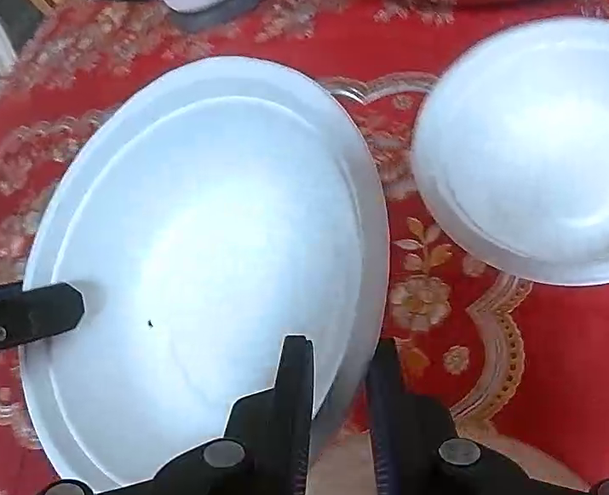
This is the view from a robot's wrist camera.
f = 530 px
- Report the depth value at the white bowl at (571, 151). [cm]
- 22.1 cm.
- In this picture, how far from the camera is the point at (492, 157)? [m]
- It's 0.226 m away.
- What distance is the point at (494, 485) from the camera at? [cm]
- Its depth is about 7.4 cm.
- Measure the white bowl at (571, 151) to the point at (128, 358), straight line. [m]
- I'd say 0.216 m.
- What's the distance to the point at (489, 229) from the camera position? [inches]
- 8.0 in or so.
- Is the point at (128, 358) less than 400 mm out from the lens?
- yes
